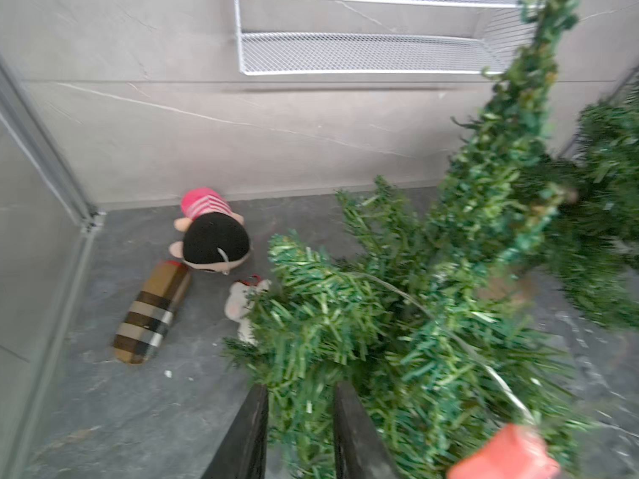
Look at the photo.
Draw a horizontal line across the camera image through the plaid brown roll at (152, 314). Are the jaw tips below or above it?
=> In the camera image, the jaw tips are below the plaid brown roll at (152, 314).
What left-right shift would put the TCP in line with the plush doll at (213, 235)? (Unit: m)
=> The arm's lateral step to align the jaws with the plush doll at (213, 235) is 0.140 meters left.
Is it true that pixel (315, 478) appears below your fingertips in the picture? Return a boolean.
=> True.
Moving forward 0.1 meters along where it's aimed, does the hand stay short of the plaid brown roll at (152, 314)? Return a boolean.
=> true
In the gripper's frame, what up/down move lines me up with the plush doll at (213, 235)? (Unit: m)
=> The up/down move of the end effector in its own frame that lines it up with the plush doll at (213, 235) is 0.112 meters down.
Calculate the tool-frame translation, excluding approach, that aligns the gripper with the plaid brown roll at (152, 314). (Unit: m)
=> Aligning the claw with the plaid brown roll at (152, 314) in gripper coordinates takes 0.222 meters left and 0.197 meters down.
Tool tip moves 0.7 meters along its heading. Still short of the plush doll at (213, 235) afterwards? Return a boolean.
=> false
